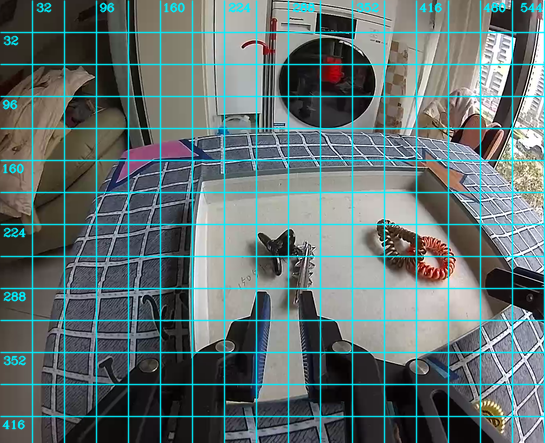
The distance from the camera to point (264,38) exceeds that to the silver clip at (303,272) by 74.3 cm.
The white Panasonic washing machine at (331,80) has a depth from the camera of 108.5 cm.
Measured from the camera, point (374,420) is 4.0 cm away.
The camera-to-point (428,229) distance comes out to 25.1 cm.
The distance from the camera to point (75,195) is 66.5 cm.
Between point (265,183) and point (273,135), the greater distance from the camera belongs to point (273,135).
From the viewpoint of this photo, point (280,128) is 126.7 cm away.
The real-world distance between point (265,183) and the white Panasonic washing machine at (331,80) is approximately 109.6 cm.
